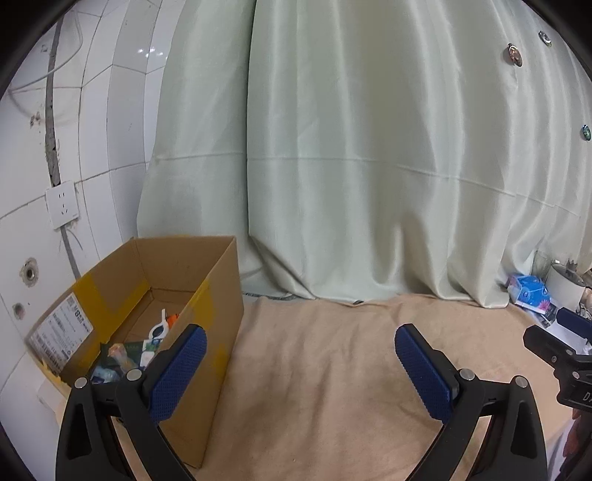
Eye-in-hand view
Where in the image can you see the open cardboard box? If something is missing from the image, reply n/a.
(218, 292)
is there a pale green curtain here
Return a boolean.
true
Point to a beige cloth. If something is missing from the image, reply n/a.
(318, 355)
